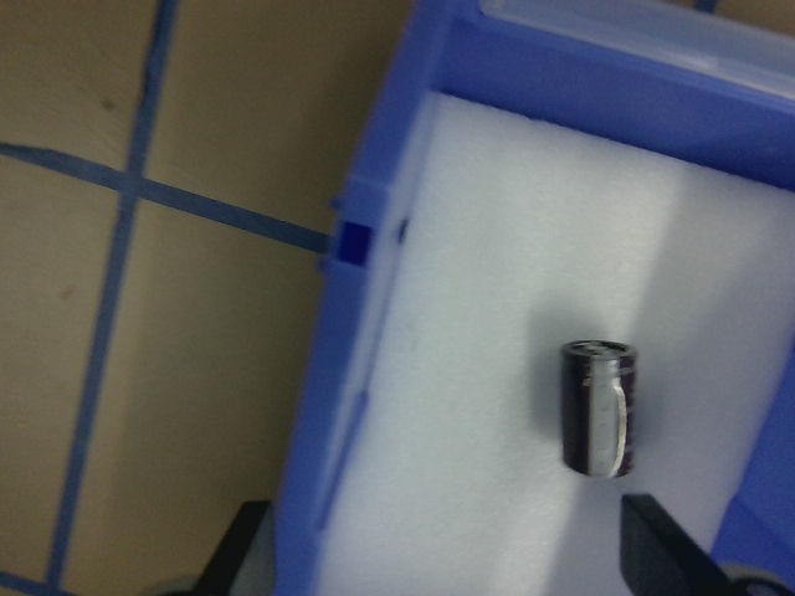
side-to-side offset of the small dark cylindrical capacitor at (600, 406) from fingertips
In cm, please. A rough figure will do. Use a full sentence. Answer: The lateral shift required before the jaws line up with the small dark cylindrical capacitor at (600, 406) is 8 centimetres right.
remaining TCP advance to the small dark cylindrical capacitor at (600, 406) (cm)? A rough figure will do. Use a full sentence. Answer: Along the gripper's pointing direction, the small dark cylindrical capacitor at (600, 406) lies ahead of the fingertips by 9 centimetres.
